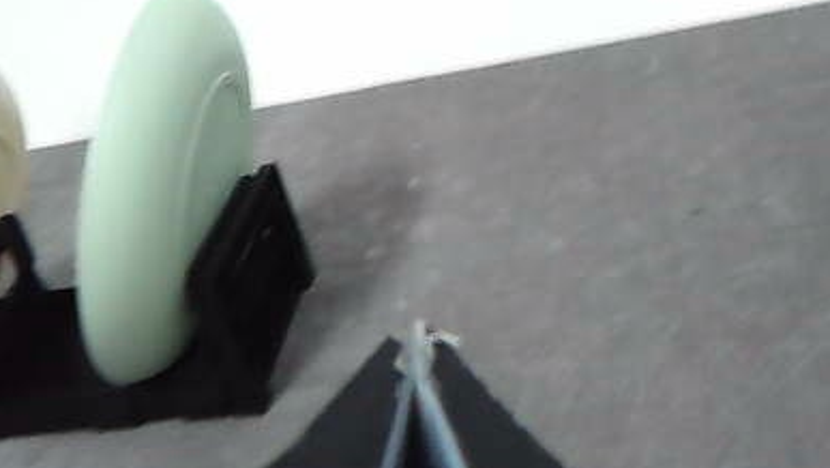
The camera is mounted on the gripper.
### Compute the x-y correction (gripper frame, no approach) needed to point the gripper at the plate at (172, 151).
left: 0.106 metres and down: 0.068 metres

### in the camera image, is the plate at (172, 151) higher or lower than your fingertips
higher

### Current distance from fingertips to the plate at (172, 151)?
about 0.296 metres

